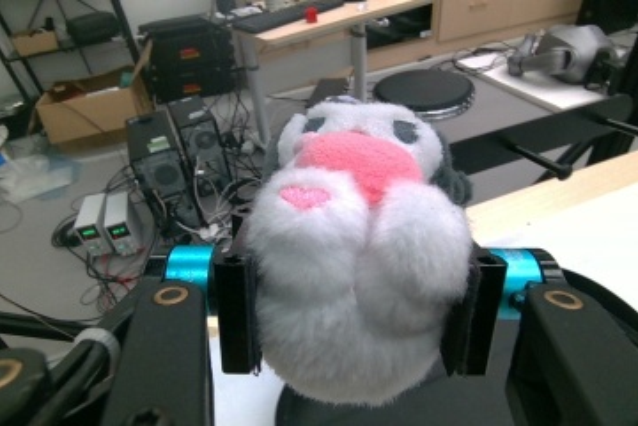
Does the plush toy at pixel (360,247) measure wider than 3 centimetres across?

yep

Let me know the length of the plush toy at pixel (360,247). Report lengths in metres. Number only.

0.075

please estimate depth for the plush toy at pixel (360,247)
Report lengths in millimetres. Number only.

73

